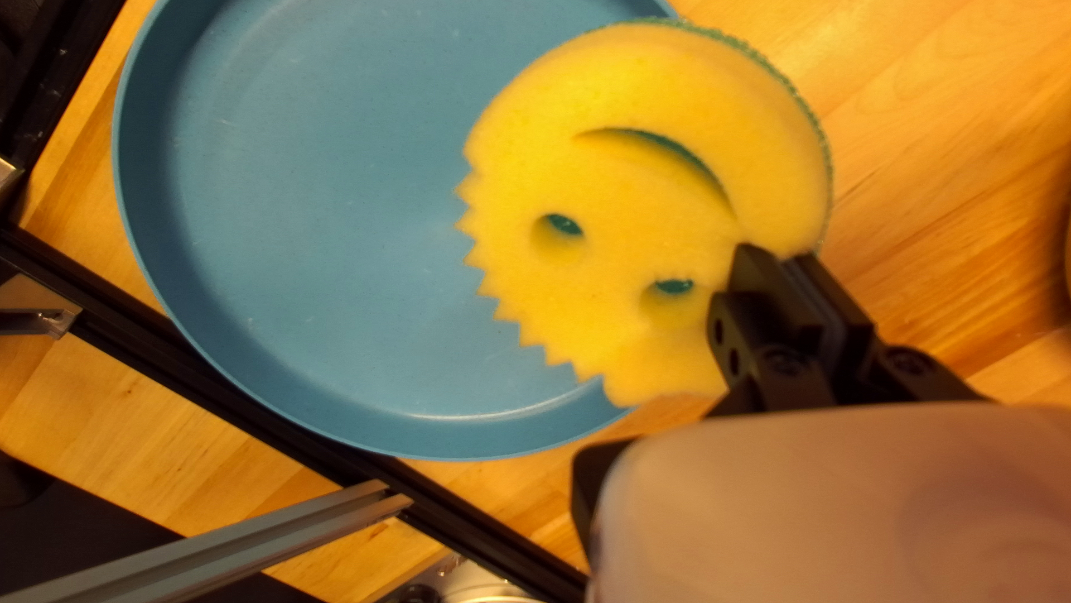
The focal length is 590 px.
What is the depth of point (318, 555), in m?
0.39
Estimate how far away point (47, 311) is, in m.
0.25
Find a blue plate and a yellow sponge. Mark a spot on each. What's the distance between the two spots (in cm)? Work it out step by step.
Blue plate: pixel (312, 224), depth ≈ 26.1 cm
Yellow sponge: pixel (602, 184), depth ≈ 13.9 cm
Gap across the image ≈ 11.3 cm
Depth gap = 26.1 - 13.9 = 12.2 cm
Total distance = √(gap across the image² + depth gap²) = √(11.3² + 12.2²) = 16.6 cm
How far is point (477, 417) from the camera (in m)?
0.32
